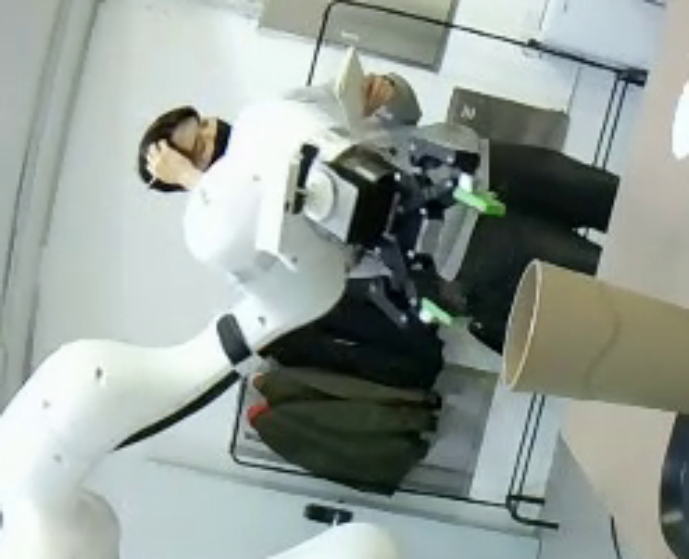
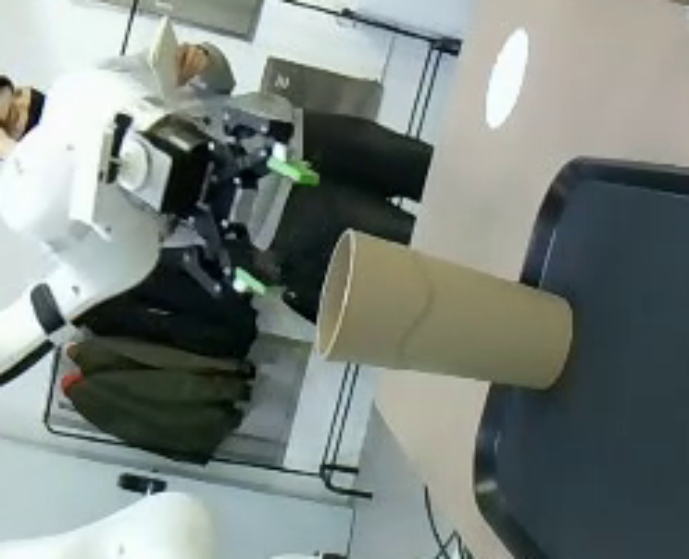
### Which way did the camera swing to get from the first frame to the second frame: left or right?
right

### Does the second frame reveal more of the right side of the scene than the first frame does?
yes

